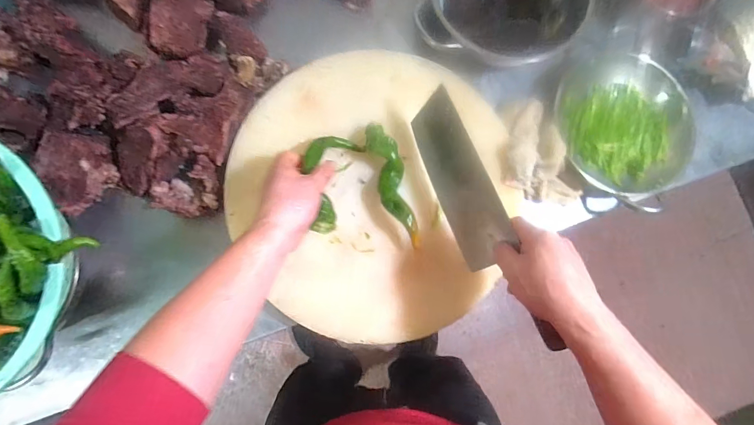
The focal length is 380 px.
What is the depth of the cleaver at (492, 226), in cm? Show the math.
Opposite edges: (433, 91), (555, 351)
True size ≈ 36.9 cm
Size in the image = √((555 - 433)² + (351 - 91)²) = 287 px
Distance = focal length · true size / size in the image = 380 · 36.9 / 287 = 48.9 cm
